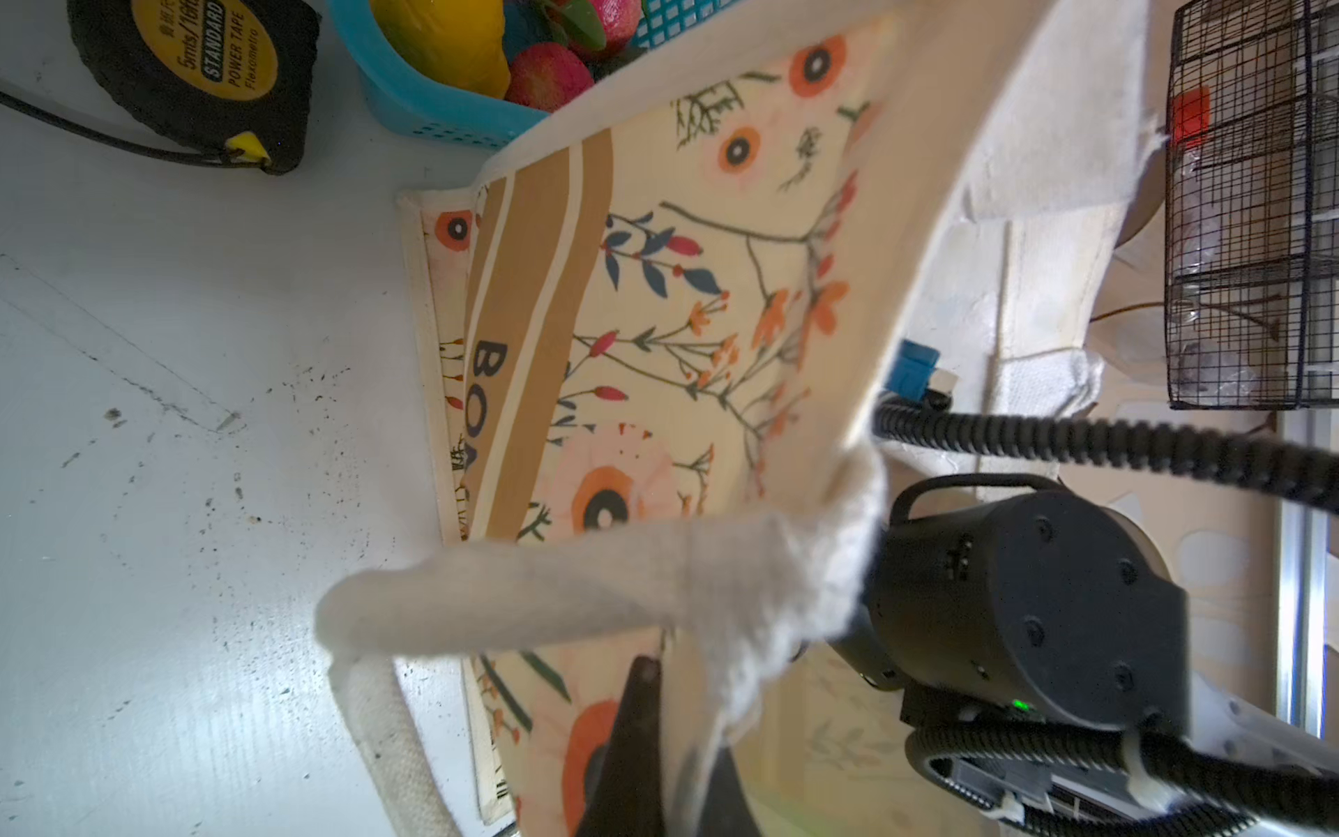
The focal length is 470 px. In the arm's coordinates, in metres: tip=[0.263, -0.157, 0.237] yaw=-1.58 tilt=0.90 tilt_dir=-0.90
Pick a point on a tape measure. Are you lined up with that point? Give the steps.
Tape measure: at (206, 65)
Going straight down, the gripper lands at: (367, 534)
Offset right in the image ≈ -0.069 m
Offset up in the image ≈ 0.184 m
Image right, in the arm's axes = (cos(yaw), sin(yaw)) = (cos(-1.58), sin(-1.58)) = (-0.009, -1.000)
Image up, in the arm's axes = (-sin(yaw), cos(yaw)) = (1.000, -0.009)
Move = offset right × image right + offset up × image up = -0.069 × (-0.009, -1.000) + 0.184 × (1.000, -0.009) = (0.185, 0.067) m
Target = tip + move = (0.263, -0.157) + (0.185, 0.067) = (0.448, -0.090) m
Length of the move = √(0.185² + 0.067²) = 0.197 m
Lined up (within 0.02 m)? 0.197 ≥ 0.02, so no
